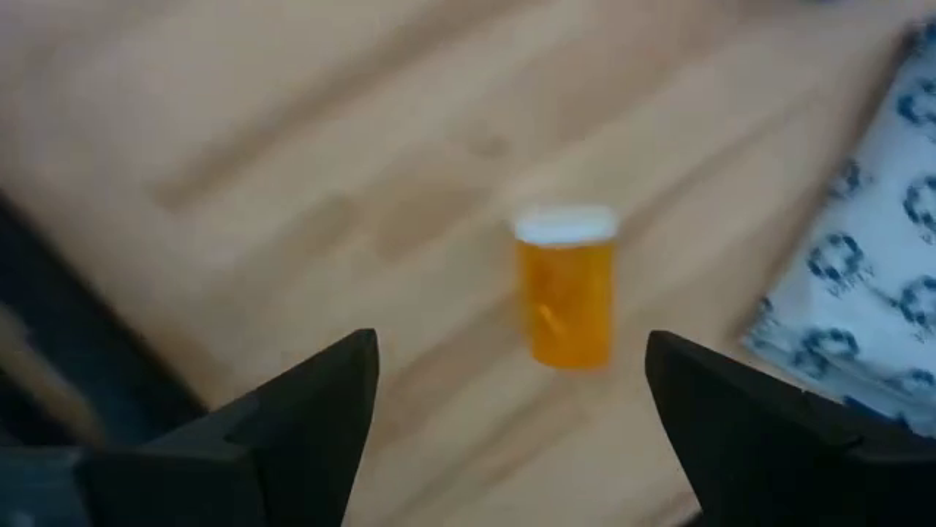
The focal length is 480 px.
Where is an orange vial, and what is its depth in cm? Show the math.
Location: (565, 286)
Edge pixels: (565, 208), (565, 369)
Span in the image = 369 - 208 = 161 px
Actual span ≈ 8.0 cm
Distance from the camera = focal length × actual span / span in the image = 480 × 8.0 / 161 = 23.9 cm
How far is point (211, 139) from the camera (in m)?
0.194
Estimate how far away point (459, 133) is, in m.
0.212
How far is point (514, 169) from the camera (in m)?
0.220
